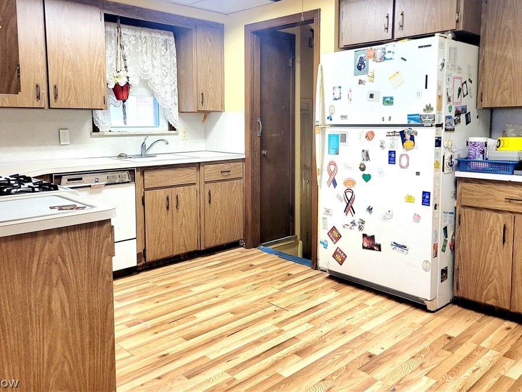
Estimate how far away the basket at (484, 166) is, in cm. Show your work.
Edges: (456, 164), (518, 167)
Physical span ≈ 38.4 cm
Apparent span = √((518 − 456)² + (167 − 164)²) = 62 px
Focal length ≈ 450 px
Distance = focal length × physical span / apparent span = 450 × 38.4 / 62 = 278.7 cm
